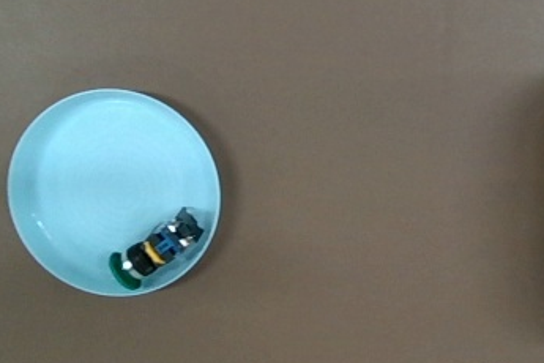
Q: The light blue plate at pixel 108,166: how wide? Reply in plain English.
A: About 18.6 cm across.
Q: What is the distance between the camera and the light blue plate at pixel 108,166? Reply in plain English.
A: Around 54.5 cm.
